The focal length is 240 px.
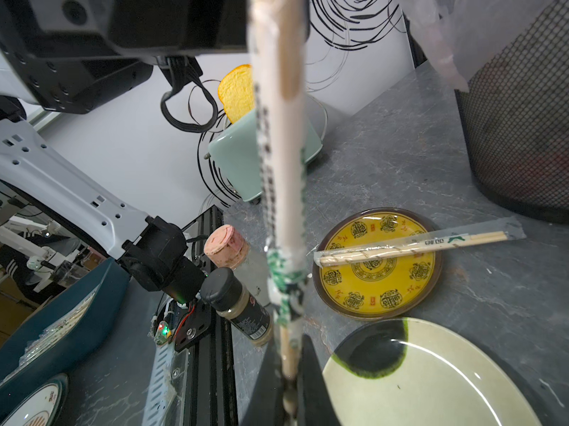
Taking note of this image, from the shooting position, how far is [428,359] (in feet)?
0.646

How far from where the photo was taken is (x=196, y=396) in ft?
0.984

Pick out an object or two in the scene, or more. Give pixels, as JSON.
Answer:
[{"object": "sleeve", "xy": [283, 284]}]

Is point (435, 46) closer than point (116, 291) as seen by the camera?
Yes

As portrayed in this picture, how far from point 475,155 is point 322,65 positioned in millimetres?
503

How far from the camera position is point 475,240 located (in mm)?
222

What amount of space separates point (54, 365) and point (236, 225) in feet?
1.385

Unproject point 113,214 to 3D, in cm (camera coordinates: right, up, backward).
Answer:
(-23.8, -0.2, -33.8)

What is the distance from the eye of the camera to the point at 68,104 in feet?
0.561

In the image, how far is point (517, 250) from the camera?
0.723ft

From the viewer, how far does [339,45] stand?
2.046 feet

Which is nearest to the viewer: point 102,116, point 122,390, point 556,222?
point 556,222

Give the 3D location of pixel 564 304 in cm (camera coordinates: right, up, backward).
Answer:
(21.7, -6.6, -18.0)

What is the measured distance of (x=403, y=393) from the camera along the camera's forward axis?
193 millimetres

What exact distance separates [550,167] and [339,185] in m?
0.280

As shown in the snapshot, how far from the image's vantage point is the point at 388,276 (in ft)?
0.879

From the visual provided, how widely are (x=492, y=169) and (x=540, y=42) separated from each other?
11.9 cm

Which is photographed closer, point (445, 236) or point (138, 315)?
point (445, 236)
